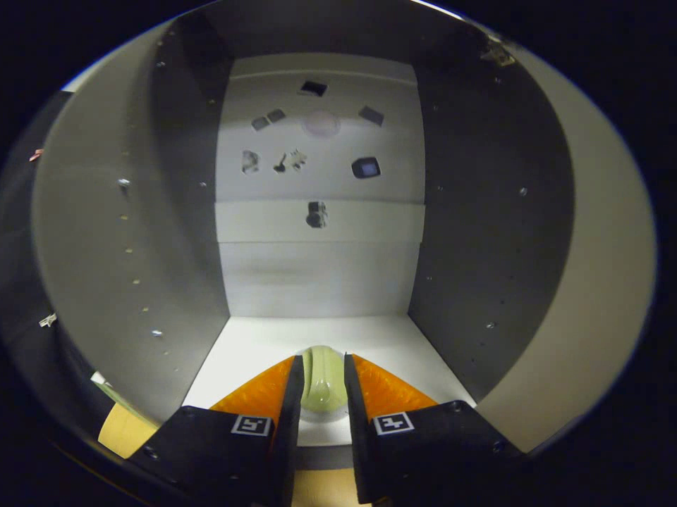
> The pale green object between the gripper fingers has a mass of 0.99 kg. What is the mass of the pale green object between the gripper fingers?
The pale green object has a mass of 0.99 kg.
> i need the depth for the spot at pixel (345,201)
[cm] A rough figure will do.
34
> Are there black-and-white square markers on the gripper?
Yes, there are.
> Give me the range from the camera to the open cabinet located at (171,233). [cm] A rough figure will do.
21
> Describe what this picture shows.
A gripper with black and orange fingers is around a pale green object on a white surface inside an open box-like space with dark side walls and a pale back.
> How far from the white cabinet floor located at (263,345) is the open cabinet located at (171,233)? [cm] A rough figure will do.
23
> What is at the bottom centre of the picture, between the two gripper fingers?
It is a rounded, pale green object.
